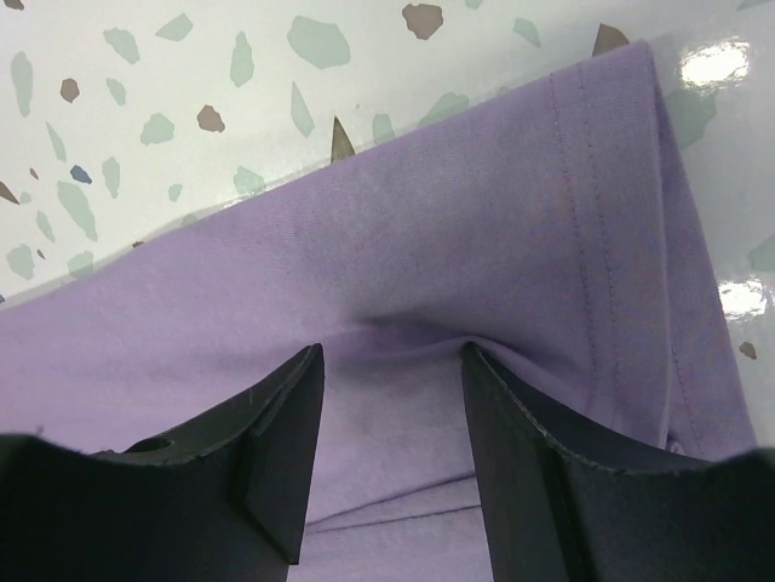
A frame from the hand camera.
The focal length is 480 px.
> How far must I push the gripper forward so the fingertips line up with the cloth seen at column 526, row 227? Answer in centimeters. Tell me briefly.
Approximately 1.7 centimetres.
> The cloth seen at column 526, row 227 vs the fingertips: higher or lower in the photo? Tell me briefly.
In the photo, the cloth seen at column 526, row 227 appears higher than the fingertips.
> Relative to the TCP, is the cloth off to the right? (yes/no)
yes
